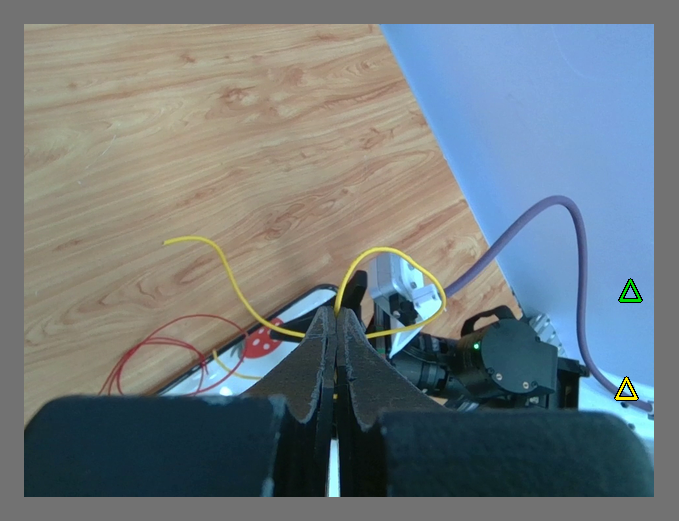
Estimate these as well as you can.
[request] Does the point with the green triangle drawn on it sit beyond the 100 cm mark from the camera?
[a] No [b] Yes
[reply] a
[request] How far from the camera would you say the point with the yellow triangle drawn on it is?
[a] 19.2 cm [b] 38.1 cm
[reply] b
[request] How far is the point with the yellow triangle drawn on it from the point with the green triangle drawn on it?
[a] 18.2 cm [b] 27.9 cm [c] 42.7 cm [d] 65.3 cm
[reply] c
